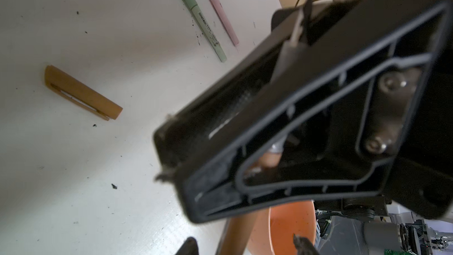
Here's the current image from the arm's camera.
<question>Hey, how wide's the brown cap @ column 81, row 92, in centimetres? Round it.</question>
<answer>2 cm</answer>
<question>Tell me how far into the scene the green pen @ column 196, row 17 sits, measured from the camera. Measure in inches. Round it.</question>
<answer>11 in</answer>
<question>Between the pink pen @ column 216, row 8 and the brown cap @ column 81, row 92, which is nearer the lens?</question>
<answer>the brown cap</answer>
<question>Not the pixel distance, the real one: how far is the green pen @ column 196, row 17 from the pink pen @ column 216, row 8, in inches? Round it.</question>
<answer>2 in</answer>
